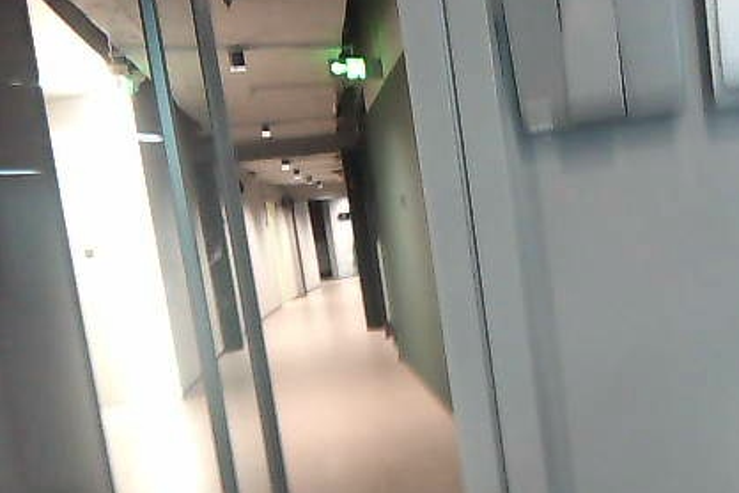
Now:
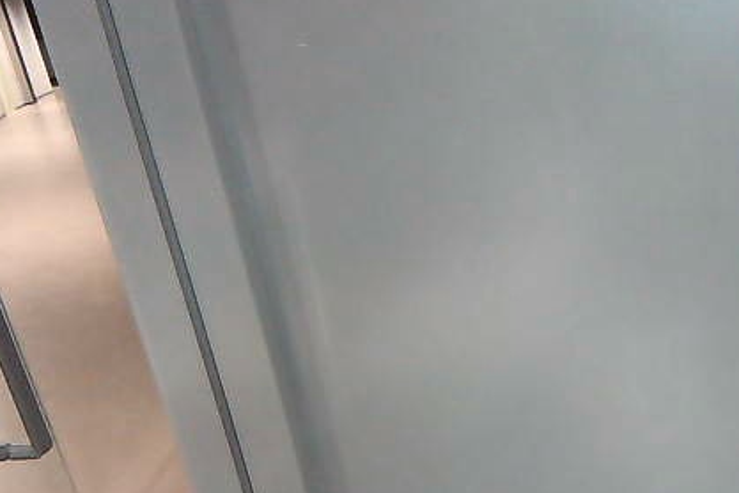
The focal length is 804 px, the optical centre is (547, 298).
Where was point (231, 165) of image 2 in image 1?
out of view
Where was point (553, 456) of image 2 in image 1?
out of view
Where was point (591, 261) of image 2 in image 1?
out of view
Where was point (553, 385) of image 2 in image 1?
out of view
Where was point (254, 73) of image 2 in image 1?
out of view
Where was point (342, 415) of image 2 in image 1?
out of view
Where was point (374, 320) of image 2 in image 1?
out of view
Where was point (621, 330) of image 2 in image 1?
out of view
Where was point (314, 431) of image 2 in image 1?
out of view
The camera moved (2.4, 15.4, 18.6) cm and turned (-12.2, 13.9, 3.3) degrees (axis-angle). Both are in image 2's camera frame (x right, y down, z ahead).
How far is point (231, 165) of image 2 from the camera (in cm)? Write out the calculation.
Same point in image 1: out of view, so can't triangulate
Depth ≈ 29.5 cm
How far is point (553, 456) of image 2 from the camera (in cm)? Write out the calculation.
Same point in image 1: out of view, so can't triangulate
Depth ≈ 34.0 cm
